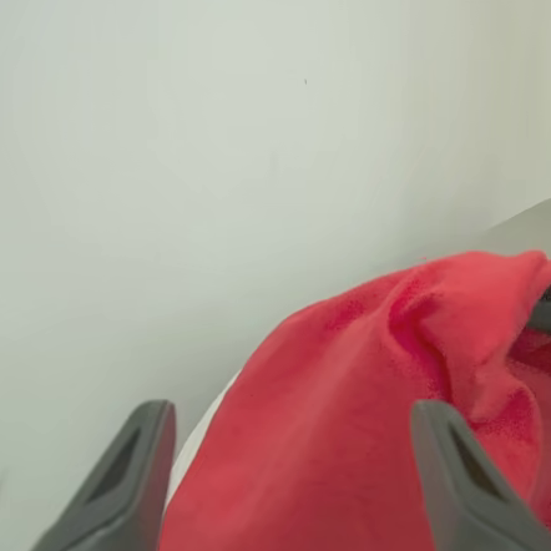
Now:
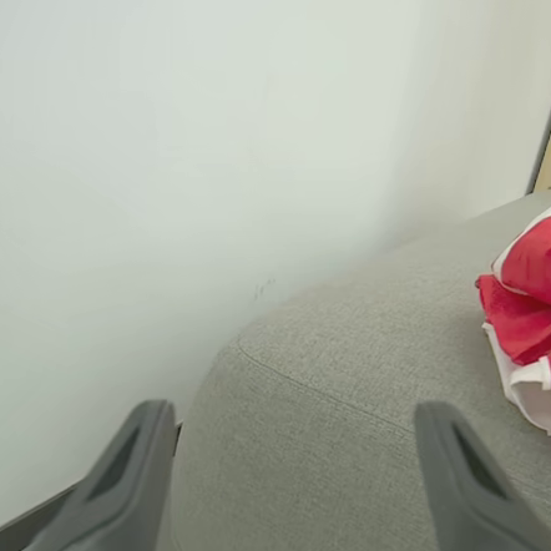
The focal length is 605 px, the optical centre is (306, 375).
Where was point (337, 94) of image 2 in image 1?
[338, 155]
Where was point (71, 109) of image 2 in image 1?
[123, 218]
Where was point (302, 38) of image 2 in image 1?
[299, 121]
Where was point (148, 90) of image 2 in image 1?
[179, 191]
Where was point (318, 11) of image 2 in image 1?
[310, 98]
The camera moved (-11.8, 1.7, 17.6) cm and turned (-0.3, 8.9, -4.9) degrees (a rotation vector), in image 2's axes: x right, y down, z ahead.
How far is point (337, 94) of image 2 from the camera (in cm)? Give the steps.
Same point in image 1: (338, 155)
Lens distortion: small
Without the rotation = (338, 155) rotated by (0.3, -8.9, 4.9) degrees = (263, 151)
Shift in x = 263 − 337 = -74 px
Pixels from centre = 263 − 306 = -43 px
Depth = (focal length × move right − pixels from centre × move ahead) / shift = (605 × (-11.8) − (-43) × 17.6) / (-74) = (-7139 − (-756.8)) / (-74) = -6382.2 / (-74) = 86.2 cm
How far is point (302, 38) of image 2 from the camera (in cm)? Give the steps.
Same point in image 1: (299, 121)
Lens distortion: small
Without the rotation = (299, 121) rotated by (0.3, -8.9, 4.9) degrees = (226, 111)
Shift in x = 226 − 302 = -76 px
Pixels from centre = 226 − 306 = -80 px
Depth = (focal length × move right − pixels from centre × move ahead) / shift = (605 × (-11.8) − (-80) × 17.6) / (-76) = (-7139 − (-1408)) / (-76) = -5731 / (-76) = 75.4 cm
